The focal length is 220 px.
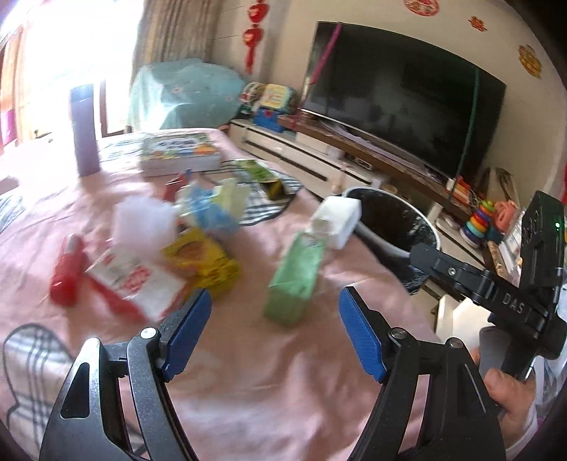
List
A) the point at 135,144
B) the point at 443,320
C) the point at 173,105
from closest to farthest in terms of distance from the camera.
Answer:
the point at 135,144 < the point at 443,320 < the point at 173,105

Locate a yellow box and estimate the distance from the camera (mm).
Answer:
(202, 259), 187 mm

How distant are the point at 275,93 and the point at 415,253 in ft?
5.17

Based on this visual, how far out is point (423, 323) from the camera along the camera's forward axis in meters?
0.20

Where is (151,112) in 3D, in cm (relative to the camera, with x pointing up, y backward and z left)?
(96.6, -137.0, 97.2)

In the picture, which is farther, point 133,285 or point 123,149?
point 123,149

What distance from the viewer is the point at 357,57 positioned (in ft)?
3.03

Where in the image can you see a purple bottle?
(83, 131)

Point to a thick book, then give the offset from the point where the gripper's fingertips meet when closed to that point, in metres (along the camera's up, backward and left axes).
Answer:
[177,152], offset (0.191, -0.247, 0.185)

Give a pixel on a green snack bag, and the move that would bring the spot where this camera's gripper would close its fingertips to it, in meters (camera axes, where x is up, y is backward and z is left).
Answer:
(262, 177), offset (0.128, -0.228, 0.017)

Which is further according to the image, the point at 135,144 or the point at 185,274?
the point at 135,144

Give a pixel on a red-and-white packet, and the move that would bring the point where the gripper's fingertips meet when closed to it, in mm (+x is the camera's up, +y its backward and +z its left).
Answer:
(138, 283), offset (-7, -23, 111)

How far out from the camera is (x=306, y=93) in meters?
1.16

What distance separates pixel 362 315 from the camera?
0.08m

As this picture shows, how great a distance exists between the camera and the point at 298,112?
1.32 meters

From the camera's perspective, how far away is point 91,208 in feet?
0.82

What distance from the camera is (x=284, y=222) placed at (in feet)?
1.01

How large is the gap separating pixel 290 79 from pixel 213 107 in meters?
0.65

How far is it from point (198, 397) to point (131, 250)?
13.7 centimetres

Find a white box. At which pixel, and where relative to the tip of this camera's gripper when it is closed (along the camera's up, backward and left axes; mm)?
(336, 220), offset (51, -135, -80)

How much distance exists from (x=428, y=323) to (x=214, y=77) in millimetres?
1945

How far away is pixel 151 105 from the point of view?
4.464 ft

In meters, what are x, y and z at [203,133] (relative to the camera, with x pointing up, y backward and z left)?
(0.251, -0.494, 0.174)
